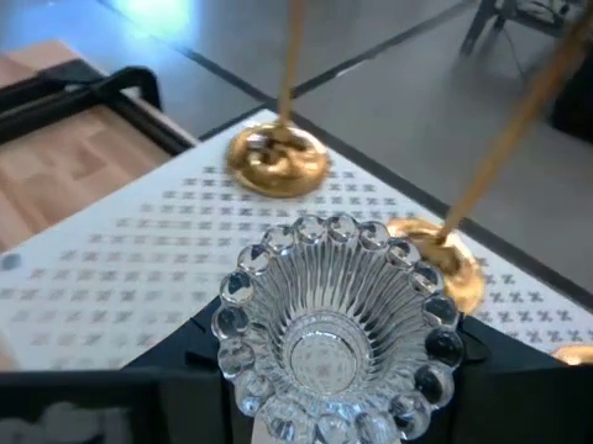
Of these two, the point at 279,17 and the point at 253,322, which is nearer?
the point at 253,322

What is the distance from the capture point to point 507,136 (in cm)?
15.3

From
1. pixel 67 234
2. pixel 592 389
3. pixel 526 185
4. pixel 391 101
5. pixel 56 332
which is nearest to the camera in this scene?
pixel 592 389

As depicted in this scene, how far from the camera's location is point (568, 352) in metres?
0.201

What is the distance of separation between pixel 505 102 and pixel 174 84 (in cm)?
185.3

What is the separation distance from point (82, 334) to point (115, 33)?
8.393ft

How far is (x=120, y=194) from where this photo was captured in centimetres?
23.2

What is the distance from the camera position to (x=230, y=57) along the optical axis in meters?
2.243

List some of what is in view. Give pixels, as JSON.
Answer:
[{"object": "clear ribbed holder", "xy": [330, 315]}]

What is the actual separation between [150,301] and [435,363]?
0.158m

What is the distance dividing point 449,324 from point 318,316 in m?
0.023

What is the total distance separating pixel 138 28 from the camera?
7.660 ft

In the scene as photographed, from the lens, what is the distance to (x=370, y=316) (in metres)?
0.074

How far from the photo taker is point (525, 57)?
2724 mm

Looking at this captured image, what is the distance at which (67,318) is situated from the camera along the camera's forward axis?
0.181 meters

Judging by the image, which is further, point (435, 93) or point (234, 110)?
point (435, 93)

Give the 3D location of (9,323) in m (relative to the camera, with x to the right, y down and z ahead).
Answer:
(-0.130, 0.046, 0.176)

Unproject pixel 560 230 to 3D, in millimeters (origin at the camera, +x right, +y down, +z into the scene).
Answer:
(1119, 34, 1725)
